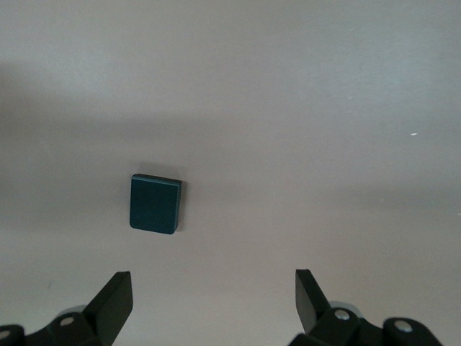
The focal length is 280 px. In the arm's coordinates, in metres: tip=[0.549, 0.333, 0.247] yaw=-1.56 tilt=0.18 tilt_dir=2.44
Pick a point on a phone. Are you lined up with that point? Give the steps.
Phone: pixel (155, 202)
Where the gripper would land: (242, 172)
Error right in the image ~ -0.127 m
Error up in the image ~ -0.043 m
Image right, in the arm's axes = (cos(yaw), sin(yaw)) = (cos(-1.56), sin(-1.56)) = (0.011, -1.000)
Image up, in the arm's axes = (-sin(yaw), cos(yaw)) = (1.000, 0.011)
Move = error right * image right + error up * image up = -0.127 * (0.011, -1.000) + (-0.043) * (1.000, 0.011) = (-0.044, 0.127) m
Target = tip + move = (0.549, 0.333) + (-0.044, 0.127) = (0.505, 0.460) m
Distance to move = sqrt((-0.044)**2 + 0.127**2) = 0.134 m
Lined up (within 0.02 m)? 0.134 >= 0.02, so no
